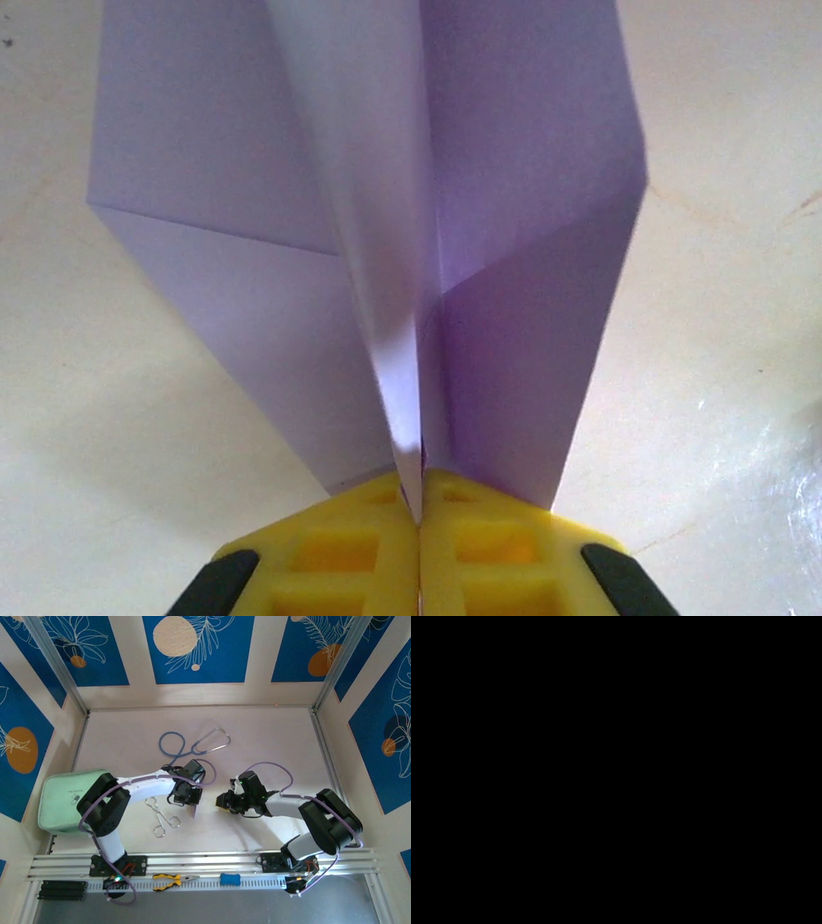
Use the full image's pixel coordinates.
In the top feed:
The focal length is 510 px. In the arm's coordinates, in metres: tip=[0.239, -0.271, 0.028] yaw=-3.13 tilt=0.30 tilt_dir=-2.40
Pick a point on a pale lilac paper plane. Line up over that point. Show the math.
Pale lilac paper plane: at (374, 218)
Going straight down, the gripper lands at: (407, 460)
Error right in the picture ≈ -0.004 m
Error up in the picture ≈ 0.050 m
Picture right, in the arm's axes = (cos(yaw), sin(yaw)) = (cos(-3.13), sin(-3.13)) = (-1.000, -0.012)
Picture up, in the arm's axes = (-sin(yaw), cos(yaw)) = (0.012, -1.000)
Move = error right × picture right + error up × picture up = -0.004 × (-1.000, -0.012) + 0.050 × (0.012, -1.000) = (0.005, -0.050) m
Target = tip + move = (0.239, -0.271) + (0.005, -0.050) = (0.244, -0.321) m
Length of the move = √(0.005² + (-0.050)²) = 0.050 m
Already lined up (within 0.02 m)? 0.050 ≥ 0.02, so no
